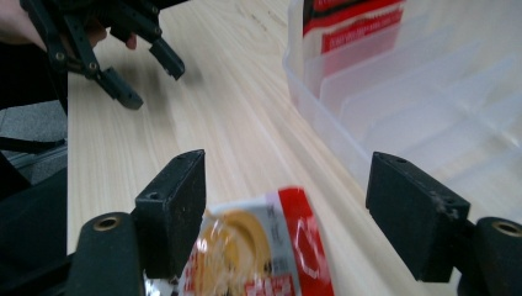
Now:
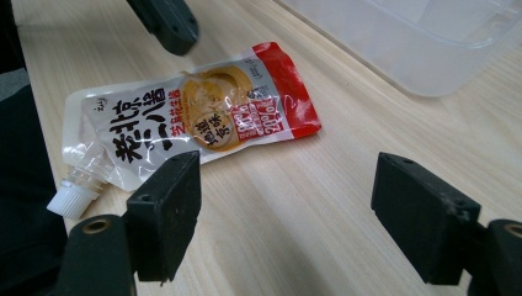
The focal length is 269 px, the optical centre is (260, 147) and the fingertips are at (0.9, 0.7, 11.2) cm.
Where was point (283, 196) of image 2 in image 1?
out of view
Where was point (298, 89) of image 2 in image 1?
[318, 259]
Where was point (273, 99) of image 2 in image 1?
[291, 275]
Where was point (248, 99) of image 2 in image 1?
[264, 272]
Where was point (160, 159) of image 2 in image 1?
out of view
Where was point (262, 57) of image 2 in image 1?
[286, 211]
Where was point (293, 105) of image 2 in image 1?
[312, 278]
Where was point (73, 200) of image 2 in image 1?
out of view
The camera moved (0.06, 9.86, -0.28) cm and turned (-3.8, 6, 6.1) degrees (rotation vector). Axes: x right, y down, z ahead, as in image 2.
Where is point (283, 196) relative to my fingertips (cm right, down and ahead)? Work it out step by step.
In image 1: out of view, so can't triangulate
Depth ≈ 15.6 cm
Right of the camera = (x - centre x) × depth / focal length = (283 - 260) × 15.6 / 269 = 1.3 cm
Down from the camera = (y - centre y) × depth / focal length = (196 - 147) × 15.6 / 269 = 2.8 cm
Offset = (right, down, depth) - fingertips = (1.3, 2.8, 15.6) - (0.9, 0.7, 11.2) = (0.4, 2.1, 4.4) cm
Between the fingers? no
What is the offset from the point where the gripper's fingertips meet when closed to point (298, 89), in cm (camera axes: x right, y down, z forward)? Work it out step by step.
In image 1: (318, 259)
Lens distortion: small
With the camera's turn undone = (318, 259) rotated by (3.8, -6, -6.1) degrees = (298, 232)
Disparity in y = 232 - 89 = 143 px
Pixels from centre = 232 - 147 = 85 px
Depth = (focal length × move down - pixels from centre × move ahead) / disparity = (269 × 9.86 - 85 × (-0.28)) / 143 = (2652.34 - (-23.8)) / 143 = 2676.14 / 143 = 18.7 cm
Right of the camera = (x - centre x) × depth / focal length = (298 - 260) × 18.7 / 269 = 2.6 cm
Down from the camera = (y - centre y) × depth / focal length = (89 - 147) × 18.7 / 269 = -4.0 cm
Offset = (right, down, depth) - fingertips = (2.6, -4.0, 18.7) - (0.9, 0.7, 11.2) = (1.7, -4.7, 7.5) cm
Between the fingers? no
